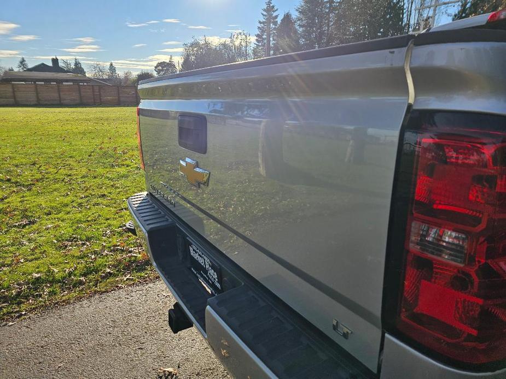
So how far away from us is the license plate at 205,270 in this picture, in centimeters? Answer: 186.4 centimeters
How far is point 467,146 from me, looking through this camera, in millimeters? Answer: 1029 millimeters
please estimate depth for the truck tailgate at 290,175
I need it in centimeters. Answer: 134.4 centimeters
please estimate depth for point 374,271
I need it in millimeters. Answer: 1168 millimeters
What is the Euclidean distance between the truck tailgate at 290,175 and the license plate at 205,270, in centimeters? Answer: 68.8 centimeters
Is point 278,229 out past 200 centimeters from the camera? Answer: No
